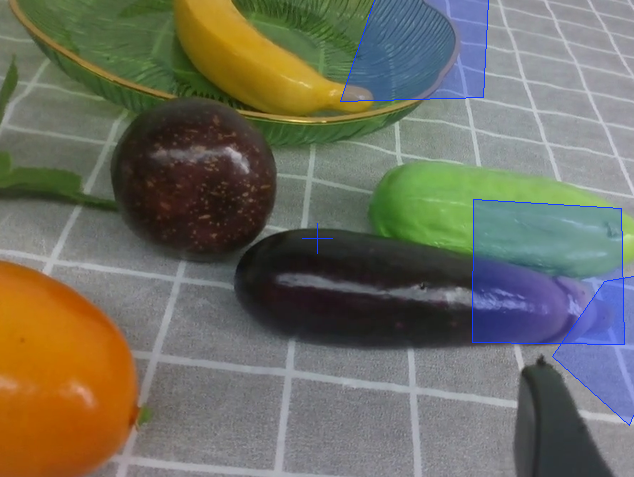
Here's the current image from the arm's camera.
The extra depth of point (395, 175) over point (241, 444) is 62 mm.
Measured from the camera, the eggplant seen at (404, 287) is 240 mm away.
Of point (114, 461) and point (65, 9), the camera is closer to point (114, 461).
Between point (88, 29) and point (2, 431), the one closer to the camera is point (2, 431).
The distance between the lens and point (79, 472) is 178 mm.
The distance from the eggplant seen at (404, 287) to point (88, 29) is 260 mm.
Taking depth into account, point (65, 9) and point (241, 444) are 283 mm apart.
